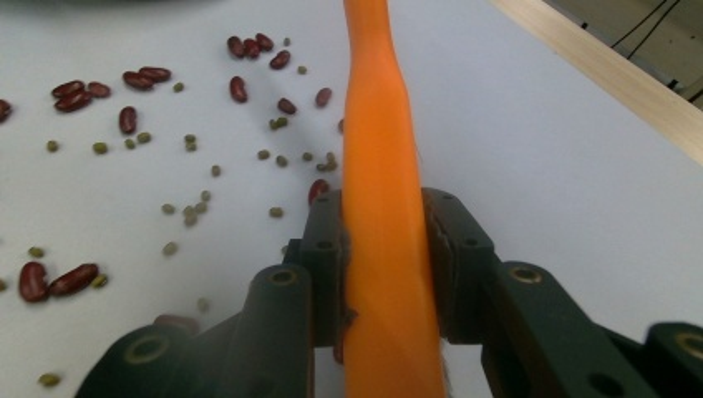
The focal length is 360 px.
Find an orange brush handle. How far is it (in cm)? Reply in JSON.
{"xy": [392, 339], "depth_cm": 7.4}
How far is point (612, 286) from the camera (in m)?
0.166
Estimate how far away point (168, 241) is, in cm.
14.5
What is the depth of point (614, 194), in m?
0.197
